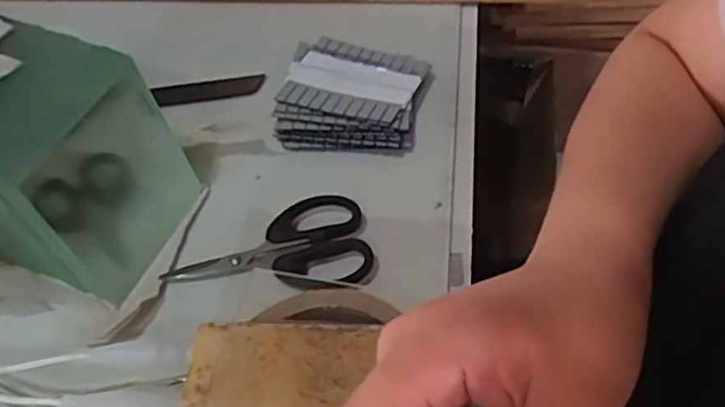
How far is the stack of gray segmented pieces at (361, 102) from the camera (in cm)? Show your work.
Edges: (275, 95), (422, 95)
True span ≈ 9.7 cm
Span in pixels = 422 - 275 = 147 px
Focal length ≈ 660 px
Distance = focal length * true span / span in pixels = 660 * 9.7 / 147 = 43.6 cm
